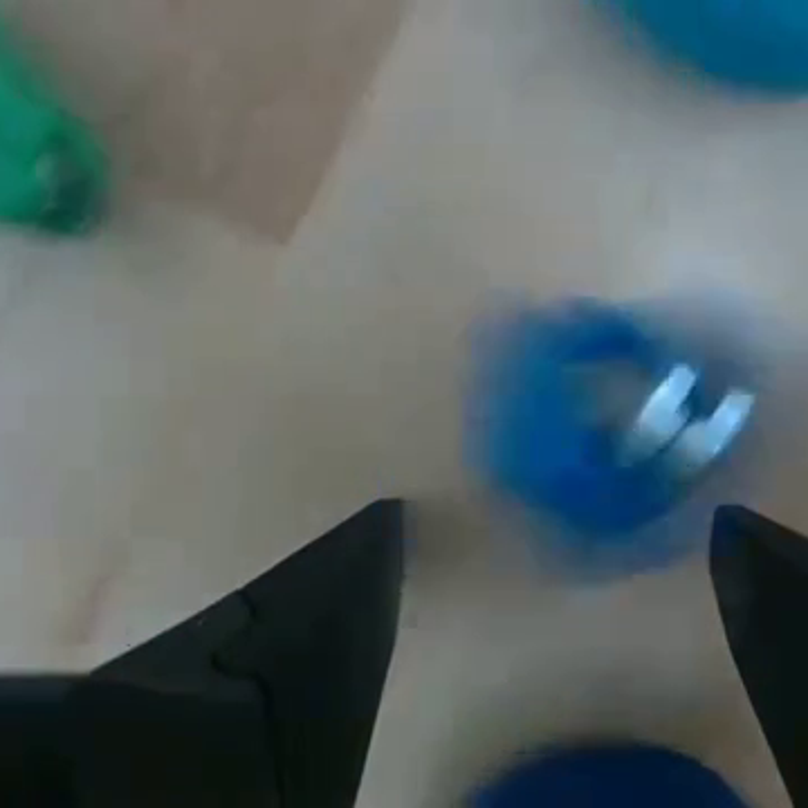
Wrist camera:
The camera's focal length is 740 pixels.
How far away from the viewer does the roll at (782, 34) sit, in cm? About 8.6cm.
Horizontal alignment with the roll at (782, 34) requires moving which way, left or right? Right.
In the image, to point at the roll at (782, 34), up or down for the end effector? Up.
